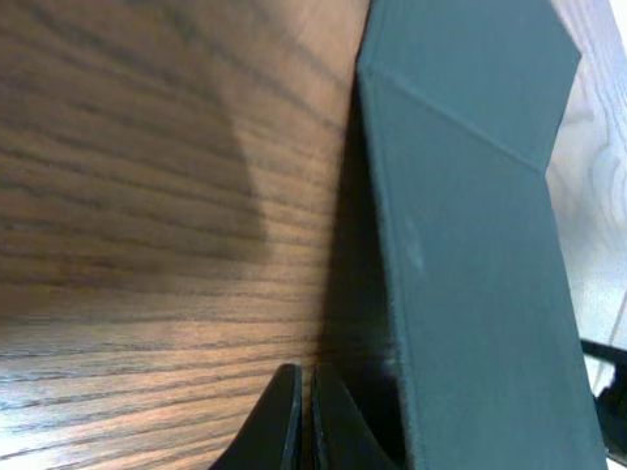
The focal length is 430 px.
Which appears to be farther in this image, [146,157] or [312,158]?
[312,158]

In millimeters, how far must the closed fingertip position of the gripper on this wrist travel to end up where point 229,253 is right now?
39

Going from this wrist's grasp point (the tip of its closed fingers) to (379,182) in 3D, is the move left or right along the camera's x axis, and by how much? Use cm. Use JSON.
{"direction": "right", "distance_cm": 2.3}

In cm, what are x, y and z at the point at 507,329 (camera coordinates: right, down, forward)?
(8.3, 4.1, 18.3)

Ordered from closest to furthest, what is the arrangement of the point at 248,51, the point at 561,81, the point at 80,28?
the point at 80,28 → the point at 248,51 → the point at 561,81

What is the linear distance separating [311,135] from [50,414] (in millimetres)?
94

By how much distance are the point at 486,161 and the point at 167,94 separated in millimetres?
153

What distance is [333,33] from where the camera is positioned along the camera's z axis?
119 millimetres

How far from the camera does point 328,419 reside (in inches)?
2.65

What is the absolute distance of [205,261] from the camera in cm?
10.8

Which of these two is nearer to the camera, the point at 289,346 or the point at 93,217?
the point at 93,217

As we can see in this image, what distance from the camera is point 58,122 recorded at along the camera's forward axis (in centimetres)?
7.7

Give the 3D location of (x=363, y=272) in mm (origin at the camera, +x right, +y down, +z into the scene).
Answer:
(19, 14, 161)

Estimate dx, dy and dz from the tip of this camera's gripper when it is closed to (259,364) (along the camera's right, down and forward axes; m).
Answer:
(-0.014, 0.007, 0.038)

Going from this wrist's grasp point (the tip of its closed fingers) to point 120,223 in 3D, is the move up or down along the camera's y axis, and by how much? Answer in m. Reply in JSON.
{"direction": "up", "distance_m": 0.036}

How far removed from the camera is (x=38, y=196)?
7.7 cm

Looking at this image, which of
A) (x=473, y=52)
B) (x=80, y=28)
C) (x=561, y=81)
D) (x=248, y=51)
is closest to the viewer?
(x=80, y=28)

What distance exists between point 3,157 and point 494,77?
189 millimetres

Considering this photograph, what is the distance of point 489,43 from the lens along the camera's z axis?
0.593ft

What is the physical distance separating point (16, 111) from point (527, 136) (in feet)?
0.790

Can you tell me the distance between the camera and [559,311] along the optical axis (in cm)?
24.0

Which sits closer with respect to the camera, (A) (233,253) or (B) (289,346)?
(A) (233,253)

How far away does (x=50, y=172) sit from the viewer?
7.8cm

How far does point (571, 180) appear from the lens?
13.22 inches

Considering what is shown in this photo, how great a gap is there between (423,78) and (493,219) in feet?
0.244

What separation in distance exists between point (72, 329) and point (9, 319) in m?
0.012

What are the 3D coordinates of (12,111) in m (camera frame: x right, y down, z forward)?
(-0.052, -0.021, 0.071)
